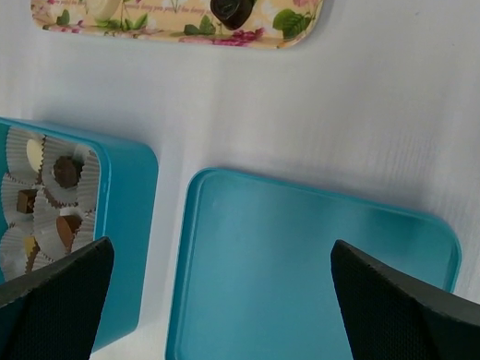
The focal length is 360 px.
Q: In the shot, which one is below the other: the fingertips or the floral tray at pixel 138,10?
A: the fingertips
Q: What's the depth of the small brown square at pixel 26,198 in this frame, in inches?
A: 14.9
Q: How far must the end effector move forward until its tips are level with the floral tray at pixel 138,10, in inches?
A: 9.1
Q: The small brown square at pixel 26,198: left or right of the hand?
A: left
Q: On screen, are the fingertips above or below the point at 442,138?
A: below
